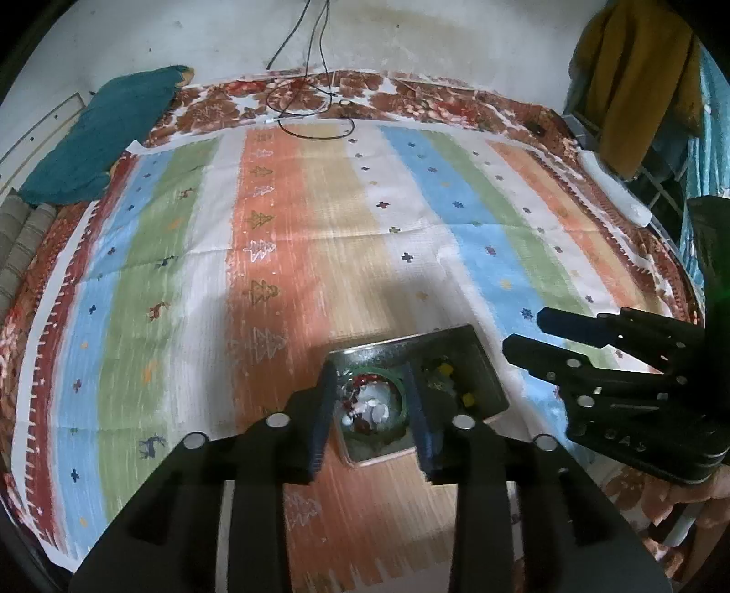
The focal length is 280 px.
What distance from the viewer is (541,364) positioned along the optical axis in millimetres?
122

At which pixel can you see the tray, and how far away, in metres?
(486, 367), 0.233 metres

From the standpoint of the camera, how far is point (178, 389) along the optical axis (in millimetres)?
225

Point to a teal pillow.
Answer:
[101, 146]

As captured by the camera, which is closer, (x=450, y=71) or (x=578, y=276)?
(x=578, y=276)

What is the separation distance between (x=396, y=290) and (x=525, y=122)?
1.040 metres

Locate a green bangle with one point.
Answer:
(399, 387)

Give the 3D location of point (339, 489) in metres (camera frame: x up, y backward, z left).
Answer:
(-0.164, -0.204, 0.026)

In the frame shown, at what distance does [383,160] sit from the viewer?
0.510 meters

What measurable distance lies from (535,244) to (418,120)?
1.669 ft

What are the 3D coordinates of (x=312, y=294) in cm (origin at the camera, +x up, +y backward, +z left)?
(0.8, -31.8, 6.5)

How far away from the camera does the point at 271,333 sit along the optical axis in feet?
0.914

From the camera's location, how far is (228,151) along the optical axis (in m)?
0.471

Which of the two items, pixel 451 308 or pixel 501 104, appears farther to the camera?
pixel 501 104

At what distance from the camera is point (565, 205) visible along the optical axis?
578 millimetres

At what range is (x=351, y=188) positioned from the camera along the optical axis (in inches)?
17.39

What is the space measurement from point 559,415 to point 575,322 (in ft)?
0.652

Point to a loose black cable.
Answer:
(318,138)

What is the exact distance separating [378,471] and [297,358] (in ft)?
0.445

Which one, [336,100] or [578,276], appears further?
[336,100]

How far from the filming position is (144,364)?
231 millimetres
